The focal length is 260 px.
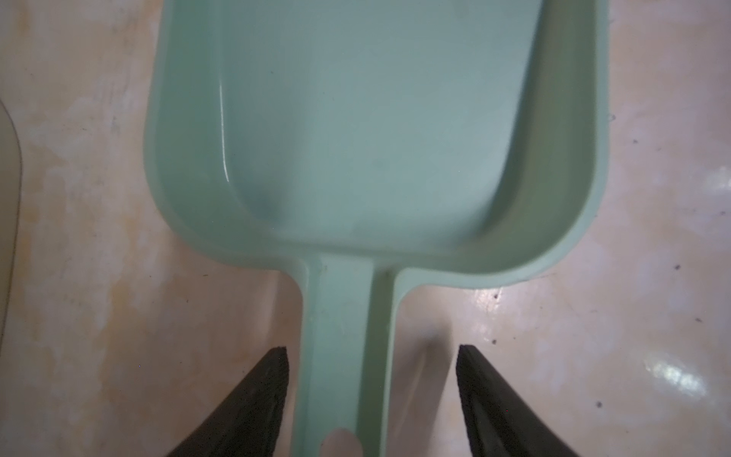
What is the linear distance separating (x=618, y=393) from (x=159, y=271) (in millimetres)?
198

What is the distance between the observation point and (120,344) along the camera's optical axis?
0.380ft

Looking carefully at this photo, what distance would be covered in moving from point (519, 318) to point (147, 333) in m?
0.16

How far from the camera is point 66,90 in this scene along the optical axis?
0.363 ft

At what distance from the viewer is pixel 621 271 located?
10.0 cm

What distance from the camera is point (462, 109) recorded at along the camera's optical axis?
0.10m

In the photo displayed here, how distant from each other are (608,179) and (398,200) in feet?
0.27

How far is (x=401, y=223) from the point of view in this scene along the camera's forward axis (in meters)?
0.10

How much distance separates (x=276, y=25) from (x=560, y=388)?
181 mm

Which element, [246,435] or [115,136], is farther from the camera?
[115,136]

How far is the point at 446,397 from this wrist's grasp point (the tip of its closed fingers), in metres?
0.04

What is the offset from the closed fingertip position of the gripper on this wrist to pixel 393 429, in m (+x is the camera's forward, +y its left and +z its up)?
(0.016, -0.011, -0.034)

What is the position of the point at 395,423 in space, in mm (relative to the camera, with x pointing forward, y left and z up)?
(110, -12, -82)

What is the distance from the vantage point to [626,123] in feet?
0.32

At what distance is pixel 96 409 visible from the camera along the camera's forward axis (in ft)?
0.39

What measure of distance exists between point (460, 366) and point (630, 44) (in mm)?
129

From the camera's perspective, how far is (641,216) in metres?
0.10

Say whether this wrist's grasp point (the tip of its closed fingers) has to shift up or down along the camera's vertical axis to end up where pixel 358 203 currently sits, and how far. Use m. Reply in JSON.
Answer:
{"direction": "up", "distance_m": 0.057}

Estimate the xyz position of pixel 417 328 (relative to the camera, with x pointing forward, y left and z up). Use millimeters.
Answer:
(107, -20, -43)

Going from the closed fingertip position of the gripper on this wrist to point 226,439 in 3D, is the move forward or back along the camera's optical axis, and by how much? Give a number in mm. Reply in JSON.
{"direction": "back", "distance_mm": 35}

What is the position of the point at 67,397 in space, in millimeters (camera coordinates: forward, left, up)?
(119, 140, -78)

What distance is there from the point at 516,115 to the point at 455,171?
0.03 metres

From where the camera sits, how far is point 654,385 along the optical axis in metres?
0.10

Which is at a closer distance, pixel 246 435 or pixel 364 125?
pixel 246 435

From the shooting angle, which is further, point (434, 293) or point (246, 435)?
point (434, 293)
